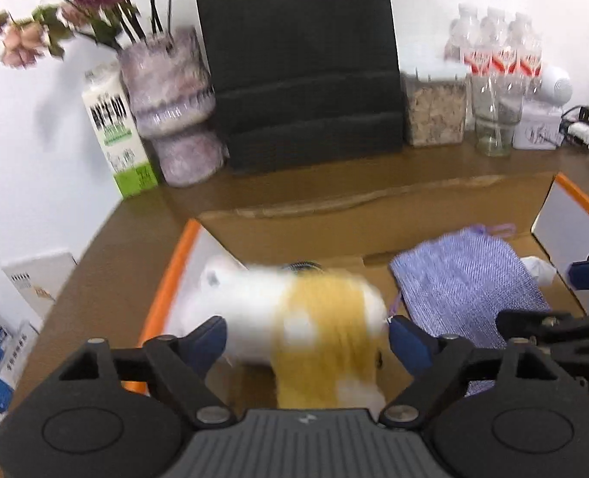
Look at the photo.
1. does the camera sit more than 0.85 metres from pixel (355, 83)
No.
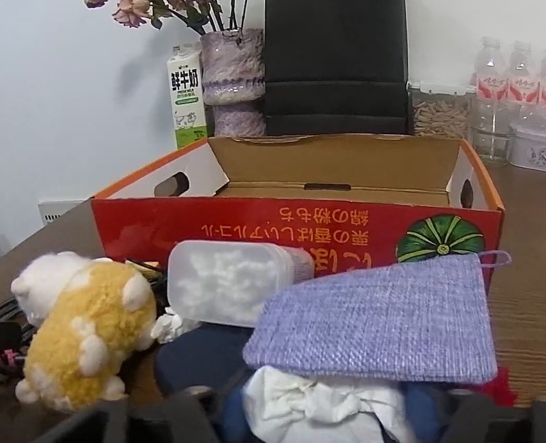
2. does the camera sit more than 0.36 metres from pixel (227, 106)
Yes.
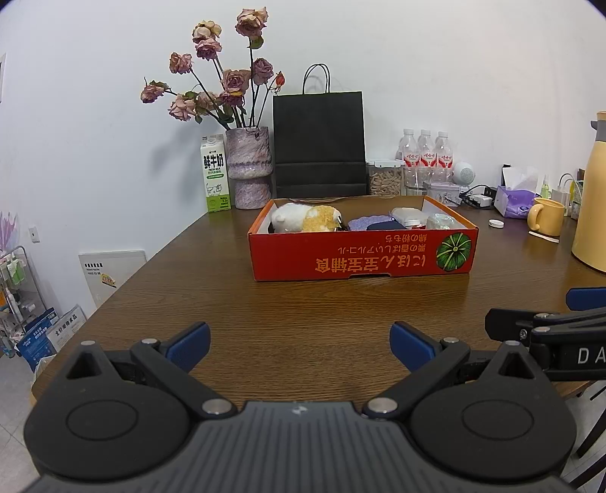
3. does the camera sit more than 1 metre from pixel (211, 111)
No.
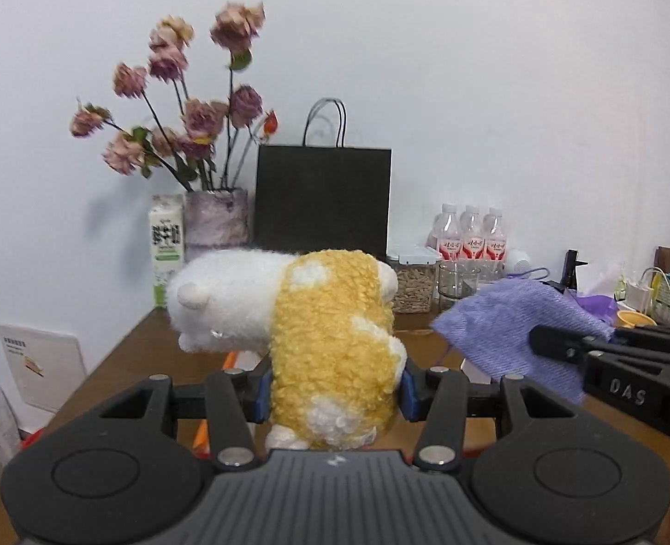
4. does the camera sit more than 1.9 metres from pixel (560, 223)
No.
